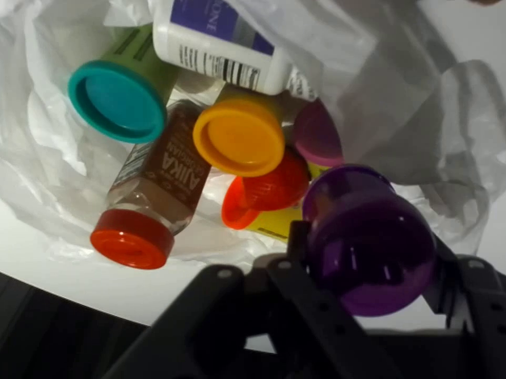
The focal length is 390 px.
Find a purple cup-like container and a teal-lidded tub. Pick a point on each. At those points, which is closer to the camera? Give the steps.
Purple cup-like container: pixel (370, 248), depth: about 13.5 cm
Teal-lidded tub: pixel (119, 99), depth: about 20.2 cm
Compare the depths: 13.5 < 20.2
Answer: purple cup-like container
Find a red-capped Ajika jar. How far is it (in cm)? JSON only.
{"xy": [155, 184], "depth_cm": 22.0}
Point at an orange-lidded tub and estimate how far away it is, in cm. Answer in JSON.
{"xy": [240, 136], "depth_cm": 21.0}
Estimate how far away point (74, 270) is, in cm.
54.0
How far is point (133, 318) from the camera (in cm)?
66.3
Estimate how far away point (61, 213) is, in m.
0.255
